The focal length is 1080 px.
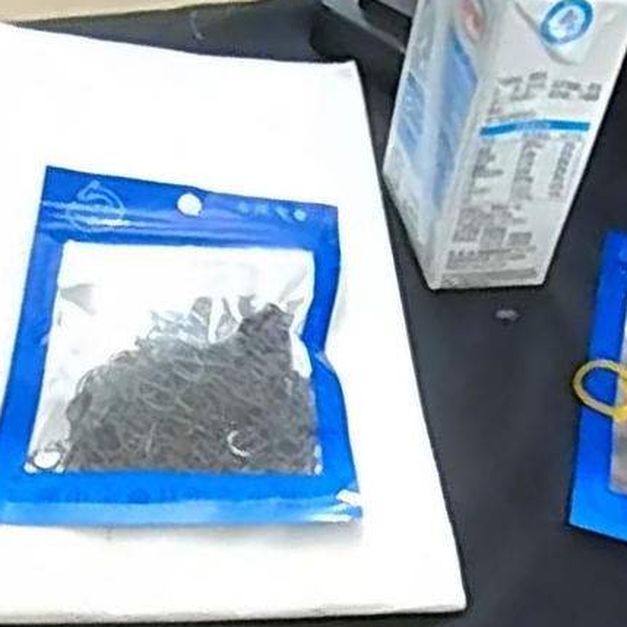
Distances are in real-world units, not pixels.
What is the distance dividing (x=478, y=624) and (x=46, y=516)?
112 mm

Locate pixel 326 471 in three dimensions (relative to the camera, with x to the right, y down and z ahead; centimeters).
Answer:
(0.4, 4.2, 29.0)

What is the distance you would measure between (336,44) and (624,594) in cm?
25.6

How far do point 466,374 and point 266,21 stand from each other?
202 mm

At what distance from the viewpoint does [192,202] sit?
355 millimetres

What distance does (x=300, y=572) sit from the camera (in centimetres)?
27.2

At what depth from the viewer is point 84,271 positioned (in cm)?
33.1

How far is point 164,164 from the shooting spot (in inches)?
15.18

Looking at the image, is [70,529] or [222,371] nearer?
[70,529]

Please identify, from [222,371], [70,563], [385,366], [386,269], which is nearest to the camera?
[70,563]

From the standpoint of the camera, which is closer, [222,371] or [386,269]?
[222,371]

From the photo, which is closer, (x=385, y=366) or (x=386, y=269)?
(x=385, y=366)

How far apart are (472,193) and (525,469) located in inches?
3.39

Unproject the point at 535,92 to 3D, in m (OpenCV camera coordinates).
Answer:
(0.063, -0.063, 0.314)

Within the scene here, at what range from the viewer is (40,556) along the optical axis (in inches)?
10.49

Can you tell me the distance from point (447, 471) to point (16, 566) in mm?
119

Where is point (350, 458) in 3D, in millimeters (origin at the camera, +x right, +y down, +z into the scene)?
(10, 39, 294)

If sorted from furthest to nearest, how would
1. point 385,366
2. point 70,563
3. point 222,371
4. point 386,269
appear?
point 386,269 > point 385,366 > point 222,371 > point 70,563

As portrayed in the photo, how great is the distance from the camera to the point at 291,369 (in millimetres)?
309

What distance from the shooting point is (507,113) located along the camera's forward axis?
1.039 ft

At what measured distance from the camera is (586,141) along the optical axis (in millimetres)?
332

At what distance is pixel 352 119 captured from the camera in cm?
42.3

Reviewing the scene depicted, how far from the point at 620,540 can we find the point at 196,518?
0.379ft
